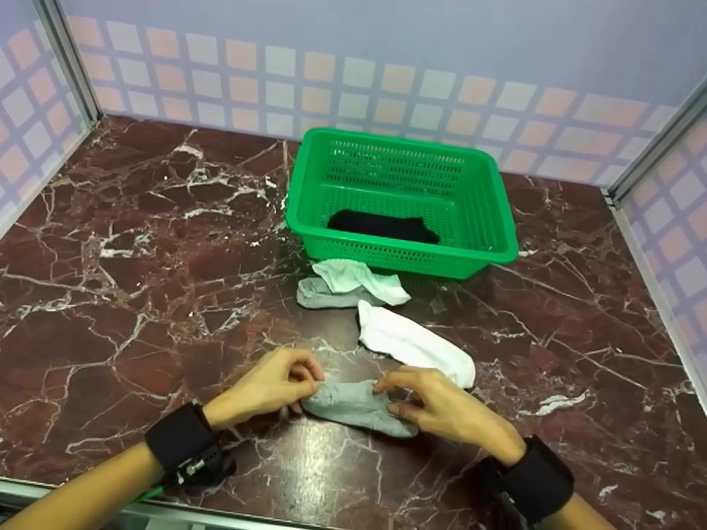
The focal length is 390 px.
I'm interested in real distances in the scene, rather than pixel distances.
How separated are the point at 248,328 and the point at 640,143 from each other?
0.875m

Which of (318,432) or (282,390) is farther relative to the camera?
(318,432)

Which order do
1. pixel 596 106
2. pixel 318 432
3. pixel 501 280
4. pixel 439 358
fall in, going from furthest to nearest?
pixel 596 106 > pixel 501 280 > pixel 439 358 > pixel 318 432

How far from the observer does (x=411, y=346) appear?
573 millimetres

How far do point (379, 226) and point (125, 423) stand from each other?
0.481m

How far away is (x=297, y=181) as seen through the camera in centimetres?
61.8

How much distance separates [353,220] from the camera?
0.681 metres

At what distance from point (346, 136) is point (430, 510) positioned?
1.977ft

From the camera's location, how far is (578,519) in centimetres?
39.2

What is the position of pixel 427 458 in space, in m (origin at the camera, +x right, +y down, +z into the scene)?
(0.092, 0.243, 0.491)

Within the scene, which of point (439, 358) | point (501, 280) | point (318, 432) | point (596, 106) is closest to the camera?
point (318, 432)

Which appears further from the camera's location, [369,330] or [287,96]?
[287,96]

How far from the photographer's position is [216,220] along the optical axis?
26.78 inches

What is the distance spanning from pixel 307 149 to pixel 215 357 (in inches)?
14.90

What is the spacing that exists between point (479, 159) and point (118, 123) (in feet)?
2.460

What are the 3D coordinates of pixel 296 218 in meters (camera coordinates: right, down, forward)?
(-0.086, -0.070, 0.575)

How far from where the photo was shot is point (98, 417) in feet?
1.470

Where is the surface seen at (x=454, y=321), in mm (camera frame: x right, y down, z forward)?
(159, 90, 630)

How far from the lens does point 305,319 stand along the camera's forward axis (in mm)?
585

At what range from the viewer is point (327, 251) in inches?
24.42

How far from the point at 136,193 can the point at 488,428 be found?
68.1cm

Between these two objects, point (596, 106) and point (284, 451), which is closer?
point (284, 451)

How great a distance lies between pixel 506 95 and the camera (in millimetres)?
795
